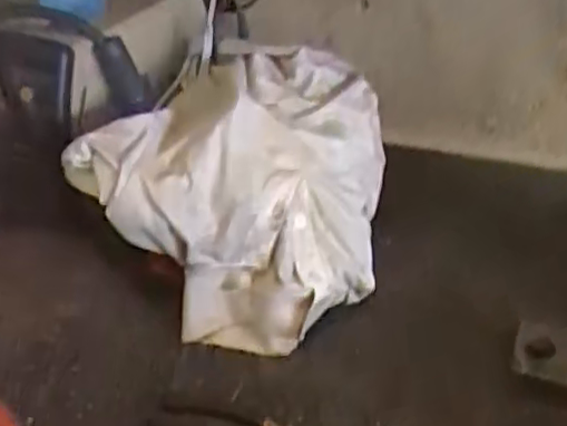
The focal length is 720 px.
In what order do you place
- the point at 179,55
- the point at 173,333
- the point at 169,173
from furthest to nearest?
1. the point at 179,55
2. the point at 173,333
3. the point at 169,173

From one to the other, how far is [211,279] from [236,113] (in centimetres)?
15.2

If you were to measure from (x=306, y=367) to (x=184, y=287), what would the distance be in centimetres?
13.4

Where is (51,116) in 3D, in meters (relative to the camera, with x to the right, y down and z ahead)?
(-0.232, -0.097, 0.724)

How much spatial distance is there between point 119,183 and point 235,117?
11.7 centimetres

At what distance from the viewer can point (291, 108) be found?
0.714 metres

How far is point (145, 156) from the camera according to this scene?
631mm

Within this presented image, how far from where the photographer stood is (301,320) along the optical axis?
26.21 inches

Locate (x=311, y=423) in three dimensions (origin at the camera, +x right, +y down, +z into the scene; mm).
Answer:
(24, 178, 606)

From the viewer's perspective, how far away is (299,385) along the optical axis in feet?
2.045

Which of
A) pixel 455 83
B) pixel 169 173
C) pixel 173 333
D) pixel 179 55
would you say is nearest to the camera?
pixel 169 173

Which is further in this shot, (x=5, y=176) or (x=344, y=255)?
(x=5, y=176)

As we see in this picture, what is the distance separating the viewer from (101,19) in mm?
680

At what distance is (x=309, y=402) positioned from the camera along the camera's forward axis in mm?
611

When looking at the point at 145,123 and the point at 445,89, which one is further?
the point at 445,89

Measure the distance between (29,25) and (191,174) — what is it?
265mm

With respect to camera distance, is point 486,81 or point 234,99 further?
point 486,81

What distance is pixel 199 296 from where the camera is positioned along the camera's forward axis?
25.95 inches

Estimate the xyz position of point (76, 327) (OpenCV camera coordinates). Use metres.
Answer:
(-0.207, 0.114, 0.719)

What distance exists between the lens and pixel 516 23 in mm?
1083

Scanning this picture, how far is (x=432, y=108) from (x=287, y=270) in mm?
672

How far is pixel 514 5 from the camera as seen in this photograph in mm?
1049

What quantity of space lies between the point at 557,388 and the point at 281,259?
25.6 cm
